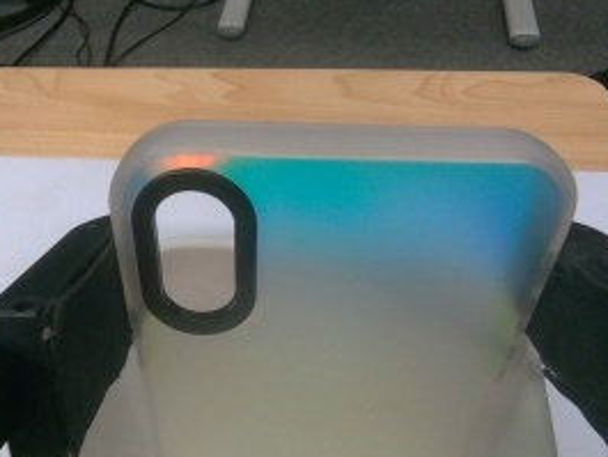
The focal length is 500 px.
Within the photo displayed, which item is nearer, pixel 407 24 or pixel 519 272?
pixel 519 272

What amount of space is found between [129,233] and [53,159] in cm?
21.9

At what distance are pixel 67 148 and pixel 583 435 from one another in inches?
11.55

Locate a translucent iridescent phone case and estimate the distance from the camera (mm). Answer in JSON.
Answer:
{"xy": [343, 311], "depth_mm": 84}

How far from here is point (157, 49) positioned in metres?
1.281

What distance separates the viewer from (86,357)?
2.86 inches

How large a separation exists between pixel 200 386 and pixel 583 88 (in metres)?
0.315

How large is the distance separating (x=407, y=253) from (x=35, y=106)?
311 mm

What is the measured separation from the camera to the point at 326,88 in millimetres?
313

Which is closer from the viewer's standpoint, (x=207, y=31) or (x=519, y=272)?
(x=519, y=272)

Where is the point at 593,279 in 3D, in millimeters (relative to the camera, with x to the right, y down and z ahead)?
(44, 8, 78)

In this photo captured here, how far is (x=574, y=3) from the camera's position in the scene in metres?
1.352

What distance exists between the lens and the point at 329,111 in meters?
0.299

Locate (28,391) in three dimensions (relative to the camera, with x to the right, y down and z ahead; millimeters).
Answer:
(-37, 22, 66)

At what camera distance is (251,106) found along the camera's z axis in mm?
305

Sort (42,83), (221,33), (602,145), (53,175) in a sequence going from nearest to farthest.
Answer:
(53,175) < (602,145) < (42,83) < (221,33)

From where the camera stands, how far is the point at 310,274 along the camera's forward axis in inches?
3.14

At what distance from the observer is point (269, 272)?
79 millimetres
